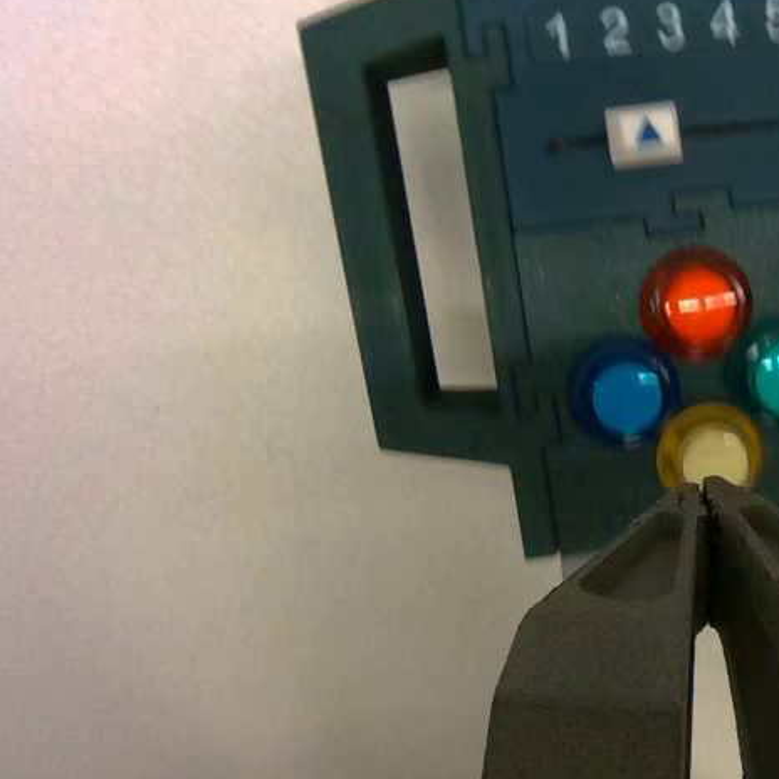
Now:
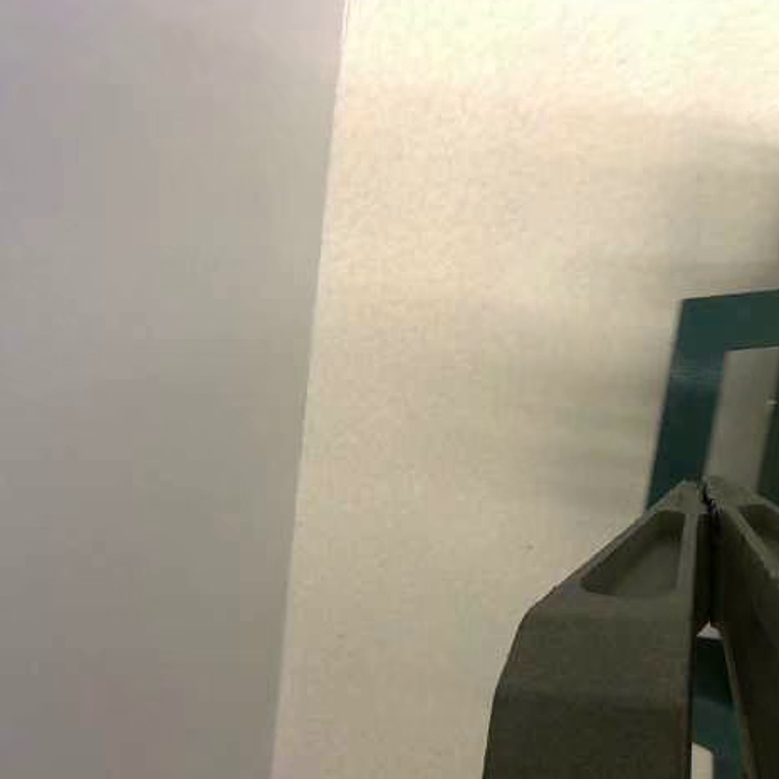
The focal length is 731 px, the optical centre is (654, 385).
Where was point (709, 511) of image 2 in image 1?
on the gripper
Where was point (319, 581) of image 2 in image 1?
out of view
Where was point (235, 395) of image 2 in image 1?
out of view
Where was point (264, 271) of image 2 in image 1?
out of view
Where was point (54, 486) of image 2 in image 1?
out of view
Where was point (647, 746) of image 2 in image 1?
on the gripper
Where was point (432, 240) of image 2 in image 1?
out of view
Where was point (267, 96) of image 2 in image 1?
out of view
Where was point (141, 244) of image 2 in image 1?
out of view
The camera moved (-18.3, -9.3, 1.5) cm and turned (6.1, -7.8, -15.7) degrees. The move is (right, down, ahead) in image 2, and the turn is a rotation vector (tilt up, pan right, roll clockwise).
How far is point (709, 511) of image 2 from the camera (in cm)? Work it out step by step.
Match in image 1: it moves with the camera, so can't triangulate
Estimated depth ≈ 12.5 cm
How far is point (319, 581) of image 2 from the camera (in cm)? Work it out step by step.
Match in image 1: out of view, so can't triangulate
Estimated depth ≈ 30.8 cm
